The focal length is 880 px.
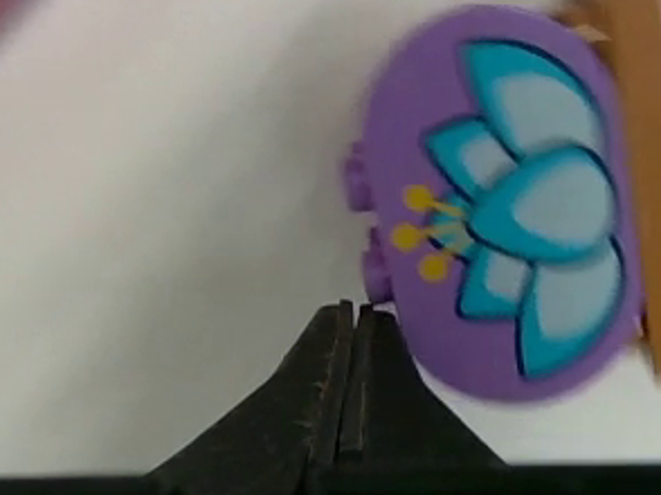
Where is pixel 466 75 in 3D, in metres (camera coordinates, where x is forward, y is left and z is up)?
(0.126, -0.020, 0.025)

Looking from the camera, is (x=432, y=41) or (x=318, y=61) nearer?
(x=432, y=41)

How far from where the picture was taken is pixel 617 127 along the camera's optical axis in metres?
0.127

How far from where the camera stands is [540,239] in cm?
12.8

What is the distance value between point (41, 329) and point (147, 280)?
0.024 metres

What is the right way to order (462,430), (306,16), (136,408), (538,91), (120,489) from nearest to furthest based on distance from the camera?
(120,489) < (462,430) < (538,91) < (306,16) < (136,408)

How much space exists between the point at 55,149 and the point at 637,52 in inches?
4.17

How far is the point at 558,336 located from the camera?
13.1cm

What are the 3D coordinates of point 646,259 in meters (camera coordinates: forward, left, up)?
(0.129, -0.048, -0.002)

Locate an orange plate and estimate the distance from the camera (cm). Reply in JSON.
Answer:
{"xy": [655, 165], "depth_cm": 12.8}

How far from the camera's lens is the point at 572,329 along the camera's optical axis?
0.130m

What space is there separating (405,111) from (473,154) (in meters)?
0.012

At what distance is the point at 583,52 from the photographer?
0.124 meters

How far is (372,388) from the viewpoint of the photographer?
0.348ft

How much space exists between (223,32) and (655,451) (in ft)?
0.382

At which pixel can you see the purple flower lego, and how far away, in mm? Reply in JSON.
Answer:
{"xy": [502, 210], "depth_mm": 128}

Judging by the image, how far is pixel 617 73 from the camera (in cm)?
12.7

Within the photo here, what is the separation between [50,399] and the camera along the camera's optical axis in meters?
0.182

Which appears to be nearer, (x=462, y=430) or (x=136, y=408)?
(x=462, y=430)
